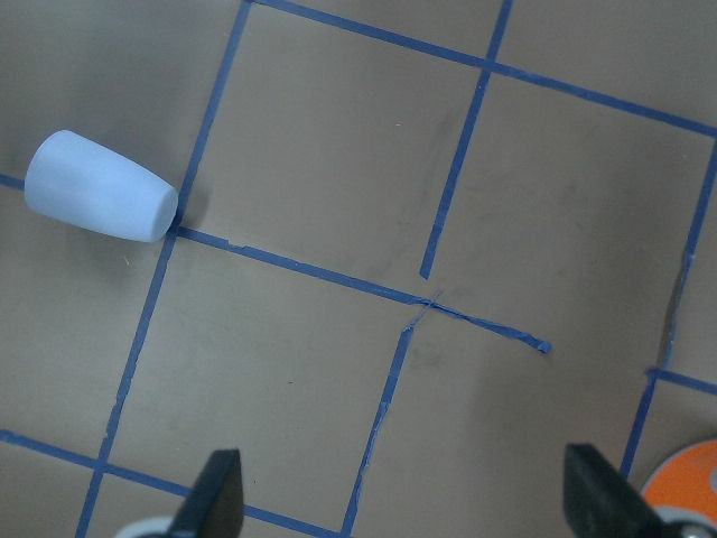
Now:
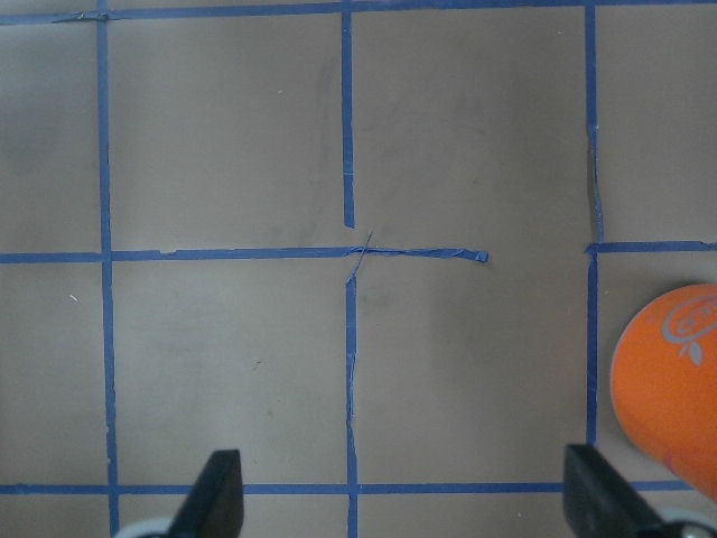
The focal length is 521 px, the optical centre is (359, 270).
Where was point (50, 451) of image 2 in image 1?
[50, 406]
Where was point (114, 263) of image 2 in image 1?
[179, 239]
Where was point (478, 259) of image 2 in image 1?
[540, 349]
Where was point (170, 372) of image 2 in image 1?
[198, 365]
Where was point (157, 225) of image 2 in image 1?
[233, 215]
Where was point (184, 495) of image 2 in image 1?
[170, 494]
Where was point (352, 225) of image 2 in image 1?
[426, 276]
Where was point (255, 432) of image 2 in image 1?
[264, 451]
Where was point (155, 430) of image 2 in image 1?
[163, 418]
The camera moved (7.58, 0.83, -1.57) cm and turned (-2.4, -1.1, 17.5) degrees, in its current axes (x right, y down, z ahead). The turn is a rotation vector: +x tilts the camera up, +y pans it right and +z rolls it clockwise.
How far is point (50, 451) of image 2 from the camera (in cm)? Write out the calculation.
Match in image 1: (50, 406)
Lens distortion: small
With the camera's turn undone = (50, 406) rotated by (2.4, 1.1, -17.5) degrees = (118, 465)
Disparity in x = 118 - 50 = 68 px
Pixels from centre = 118 - 359 = -241 px
Depth = (focal length * move right - pixels from centre * move ahead) / disparity = (521 * 7.58 - (-241) * (-1.57)) / 68 = (3949.18 - 378.37) / 68 = 3570.81 / 68 = 52.5 cm
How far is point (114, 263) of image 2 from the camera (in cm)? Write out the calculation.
Match in image 1: (179, 239)
Lens distortion: small
With the camera's turn undone = (179, 239) rotated by (2.4, 1.1, -17.5) degrees = (186, 271)
Disparity in x = 186 - 114 = 72 px
Pixels from centre = 186 - 359 = -173 px
Depth = (focal length * move right - pixels from centre * move ahead) / disparity = (521 * 7.58 - (-173) * (-1.57)) / 72 = (3949.18 - 271.61) / 72 = 3677.57 / 72 = 51.1 cm
